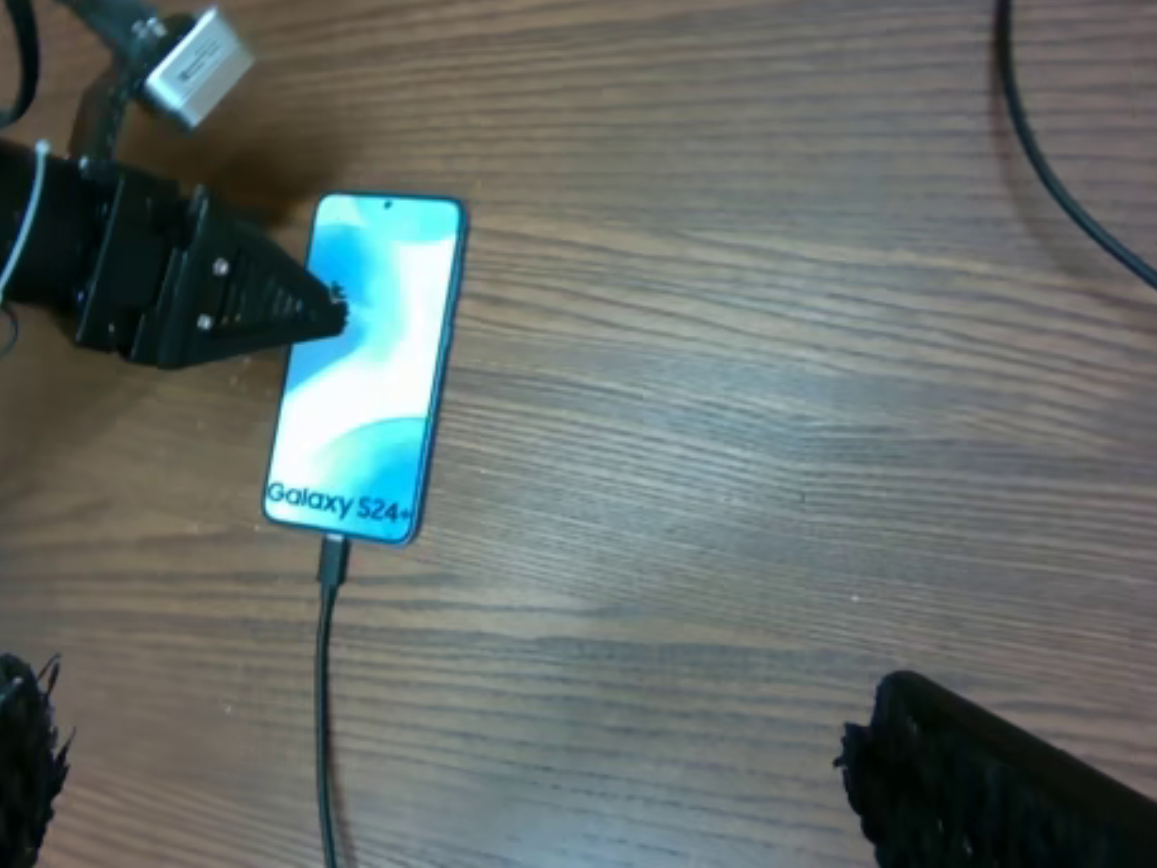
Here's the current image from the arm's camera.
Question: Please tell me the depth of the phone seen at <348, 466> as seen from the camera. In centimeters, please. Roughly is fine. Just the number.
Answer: 37

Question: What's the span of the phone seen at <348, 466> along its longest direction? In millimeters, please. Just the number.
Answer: 158

